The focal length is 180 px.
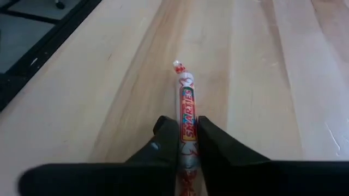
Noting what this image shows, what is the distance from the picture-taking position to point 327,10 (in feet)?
0.47

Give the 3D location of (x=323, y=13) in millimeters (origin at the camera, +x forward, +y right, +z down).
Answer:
(140, 119, -66)

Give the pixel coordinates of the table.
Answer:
(256, 71)

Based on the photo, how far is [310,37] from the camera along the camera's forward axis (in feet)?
0.41

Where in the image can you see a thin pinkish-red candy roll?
(186, 106)

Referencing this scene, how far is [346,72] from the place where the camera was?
10.8 centimetres

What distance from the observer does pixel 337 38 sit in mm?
124

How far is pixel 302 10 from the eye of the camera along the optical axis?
0.14 m

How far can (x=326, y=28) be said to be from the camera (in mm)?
130

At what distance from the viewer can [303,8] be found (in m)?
0.14

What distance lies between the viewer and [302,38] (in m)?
0.12
